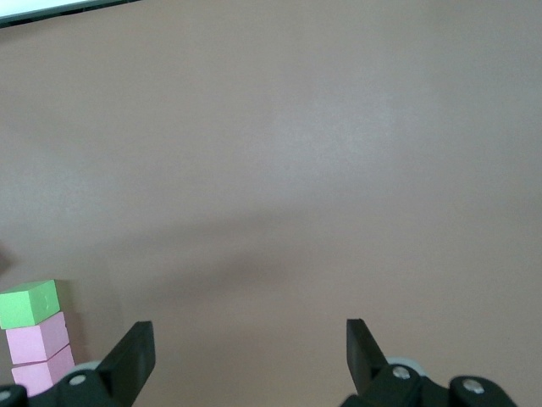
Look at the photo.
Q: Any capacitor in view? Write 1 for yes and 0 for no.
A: 0
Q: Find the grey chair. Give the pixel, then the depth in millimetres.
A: not visible
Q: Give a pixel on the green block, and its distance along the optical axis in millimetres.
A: (30, 303), 538 millimetres
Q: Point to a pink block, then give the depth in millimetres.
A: (35, 339), 543 millimetres
